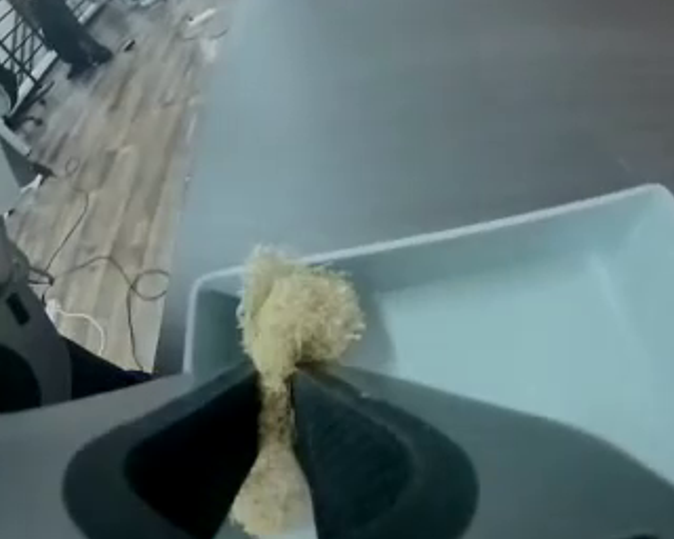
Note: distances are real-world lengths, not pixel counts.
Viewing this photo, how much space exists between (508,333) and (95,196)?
1661 millimetres

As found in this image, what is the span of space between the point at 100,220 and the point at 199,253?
1.402 meters

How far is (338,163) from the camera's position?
0.581 feet

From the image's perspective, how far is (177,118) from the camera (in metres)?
1.324

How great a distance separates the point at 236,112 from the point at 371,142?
0.350ft

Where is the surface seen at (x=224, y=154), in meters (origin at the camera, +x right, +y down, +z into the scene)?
(-0.075, -0.076, 0.193)

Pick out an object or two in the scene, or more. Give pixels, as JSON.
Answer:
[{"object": "pan", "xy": [595, 306]}]

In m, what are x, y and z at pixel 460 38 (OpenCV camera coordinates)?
(0.104, -0.172, 0.205)

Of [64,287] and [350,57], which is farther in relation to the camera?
[64,287]

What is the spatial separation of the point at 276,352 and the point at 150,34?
2890 mm

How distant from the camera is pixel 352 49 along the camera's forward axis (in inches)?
8.50

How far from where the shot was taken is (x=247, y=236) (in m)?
0.168

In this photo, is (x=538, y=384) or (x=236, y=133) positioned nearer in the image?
(x=538, y=384)

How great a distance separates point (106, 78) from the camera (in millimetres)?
1655

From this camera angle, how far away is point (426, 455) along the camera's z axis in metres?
0.065

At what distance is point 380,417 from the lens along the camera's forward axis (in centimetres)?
7.9

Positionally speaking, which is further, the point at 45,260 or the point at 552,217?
the point at 45,260

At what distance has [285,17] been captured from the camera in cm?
25.4
